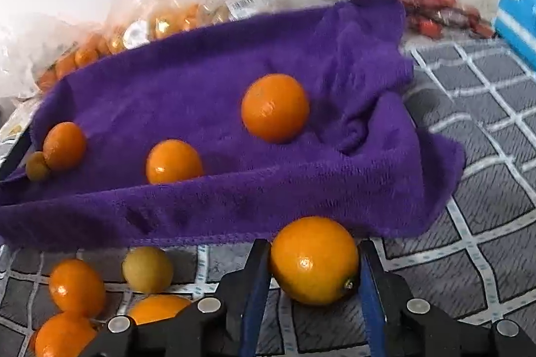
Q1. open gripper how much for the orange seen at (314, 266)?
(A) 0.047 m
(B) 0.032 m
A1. (B)

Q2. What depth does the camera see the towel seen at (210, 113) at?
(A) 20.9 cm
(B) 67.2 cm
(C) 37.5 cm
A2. (A)

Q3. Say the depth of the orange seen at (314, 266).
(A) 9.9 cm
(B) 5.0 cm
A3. (A)

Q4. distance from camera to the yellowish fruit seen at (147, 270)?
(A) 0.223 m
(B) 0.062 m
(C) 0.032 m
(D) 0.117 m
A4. (D)

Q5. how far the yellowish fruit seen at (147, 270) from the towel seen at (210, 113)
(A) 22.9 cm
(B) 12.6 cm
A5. (B)

